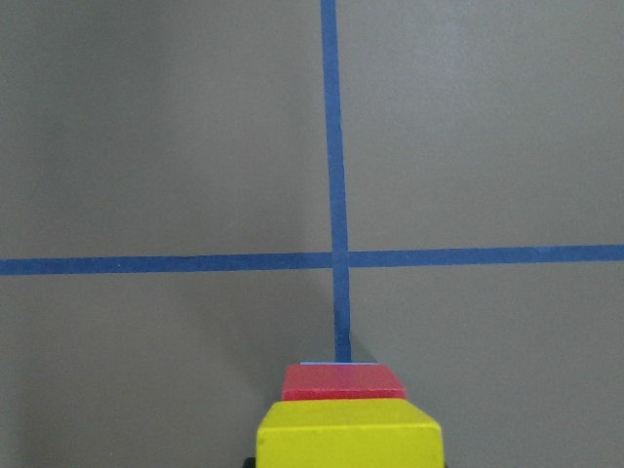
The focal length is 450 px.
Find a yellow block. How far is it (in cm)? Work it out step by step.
Location: (377, 433)
Endpoints: (257, 433), (441, 433)
Span in the image = 441 - 257 = 184 px
Physical span ≈ 6.0 cm
Distance = focal length * physical span / span in the image = 450 * 6.0 / 184 = 14.7 cm
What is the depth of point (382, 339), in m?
0.277
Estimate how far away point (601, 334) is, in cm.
27.5
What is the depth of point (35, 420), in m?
0.276
